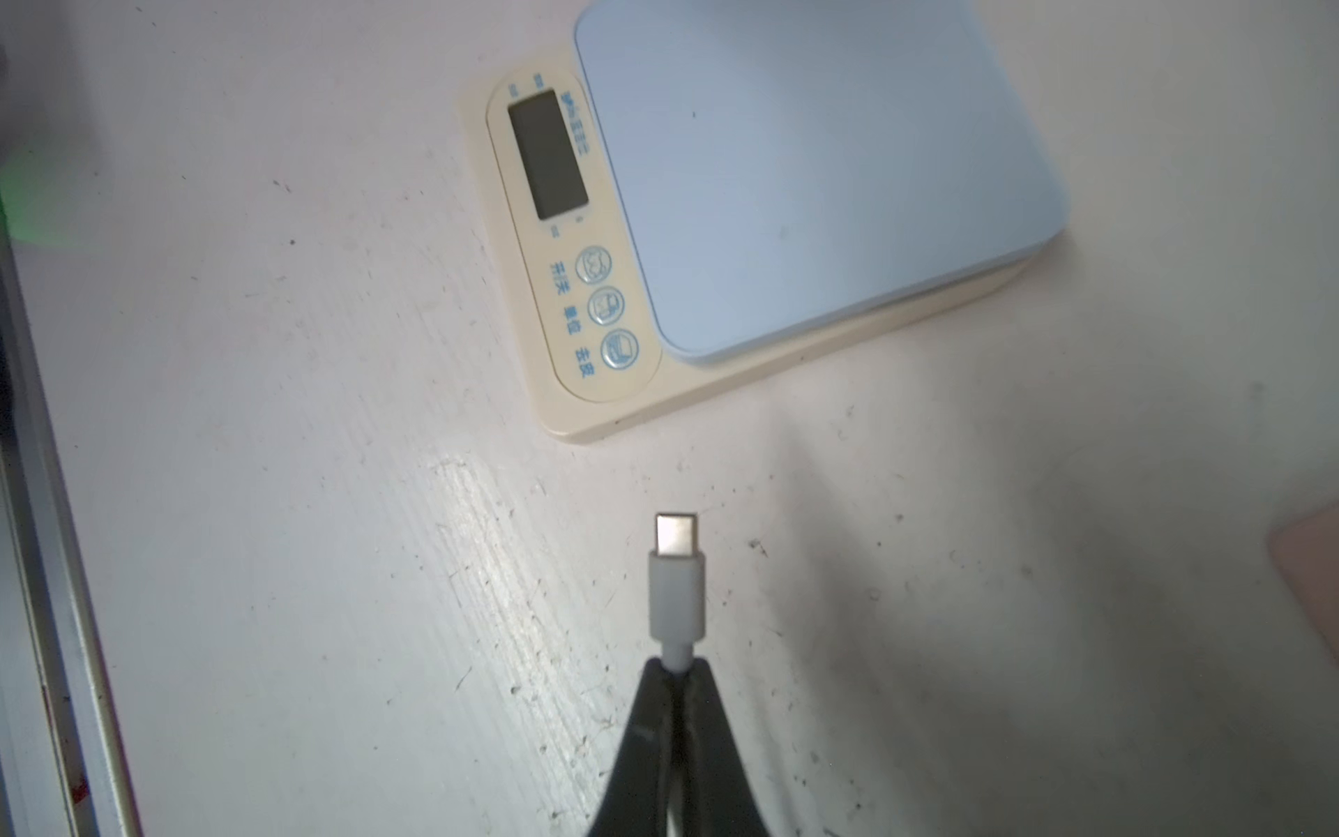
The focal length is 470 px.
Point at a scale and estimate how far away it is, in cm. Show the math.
Position in the image: (764, 178)
Endpoints: (495, 257), (1002, 71)
Apparent size = sqrt((1002 - 495)^2 + (257 - 71)^2) = 540 px
Physical size ≈ 17.2 cm
Distance from the camera = focal length * physical size / apparent size = 470 * 17.2 / 540 = 15.0 cm
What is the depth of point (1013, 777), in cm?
14.2
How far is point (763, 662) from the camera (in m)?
0.15
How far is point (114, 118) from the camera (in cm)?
21.2
